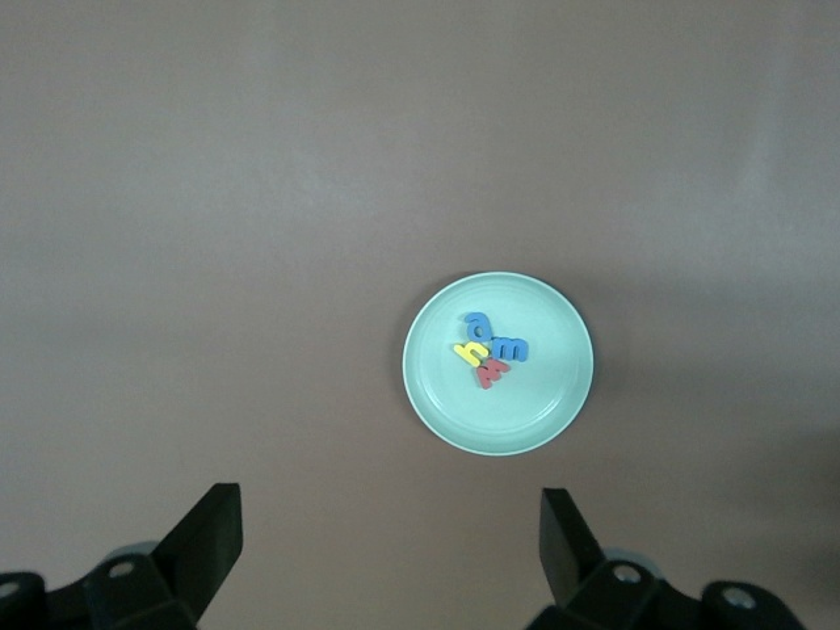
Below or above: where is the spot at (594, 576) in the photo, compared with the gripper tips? The spot at (594, 576) appears below the gripper tips in the photo.
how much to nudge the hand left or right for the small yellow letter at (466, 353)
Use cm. Close to 6 centimeters to the right.
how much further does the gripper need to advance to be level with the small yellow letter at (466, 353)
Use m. Something like 0.39 meters.
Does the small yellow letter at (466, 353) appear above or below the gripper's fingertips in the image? The small yellow letter at (466, 353) appears above the gripper's fingertips in the image.
